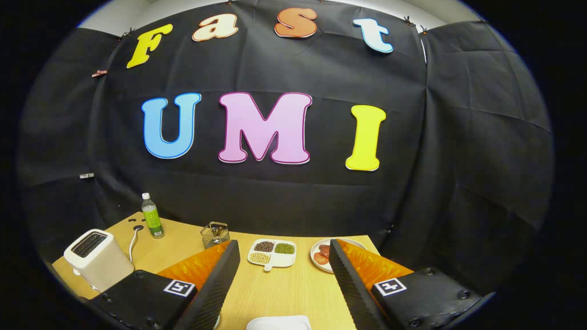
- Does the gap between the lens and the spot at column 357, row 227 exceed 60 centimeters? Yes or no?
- Yes.
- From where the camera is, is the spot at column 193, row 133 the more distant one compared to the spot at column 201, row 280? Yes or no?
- Yes.
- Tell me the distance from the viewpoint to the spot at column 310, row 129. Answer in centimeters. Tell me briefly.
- Maybe 71.2 centimeters.
